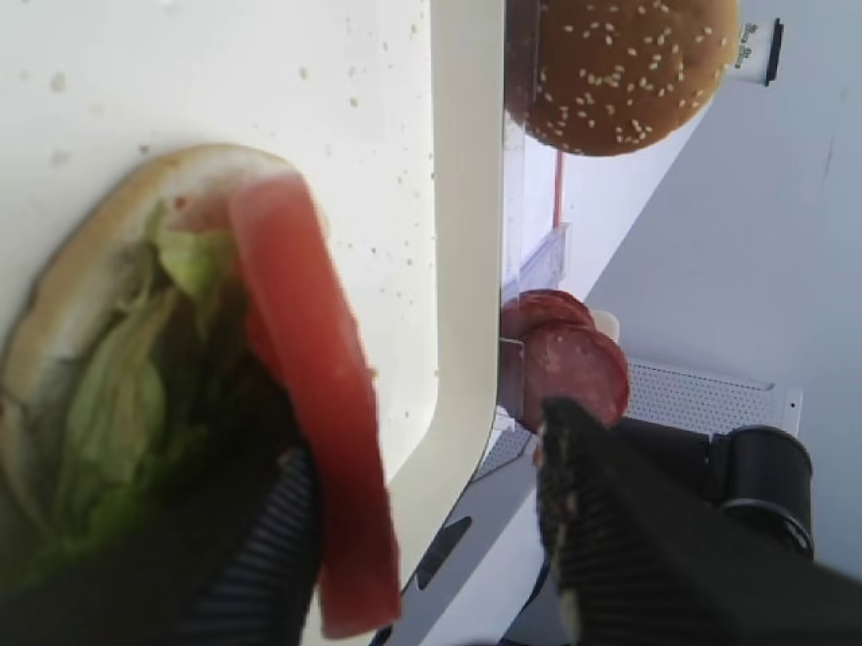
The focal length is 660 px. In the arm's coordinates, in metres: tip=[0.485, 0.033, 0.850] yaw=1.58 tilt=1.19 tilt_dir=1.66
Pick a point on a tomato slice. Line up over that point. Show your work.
Tomato slice: at (301, 326)
Going straight down, the gripper lands at: (170, 391)
Offset right in the picture ~ -0.024 m, ignoring height (the point only appears right of the landing spot because of the viewpoint)
Offset up in the picture ~ 0.029 m
Picture right, in the arm's axes = (cos(yaw), sin(yaw)) = (cos(1.58), sin(1.58)) = (-0.009, 1.000)
Picture up, in the arm's axes = (-sin(yaw), cos(yaw)) = (-1.000, -0.009)
Move = offset right * picture right + offset up * picture up = -0.024 * (-0.009, 1.000) + 0.029 * (-1.000, -0.009) = (-0.029, -0.024) m
Target = tip + move = (0.485, 0.033) + (-0.029, -0.024) = (0.456, 0.009) m
Distance to move = sqrt((-0.029)**2 + (-0.024)**2) = 0.038 m
Lined up already (within 0.02 m)? 0.038 >= 0.02, so no
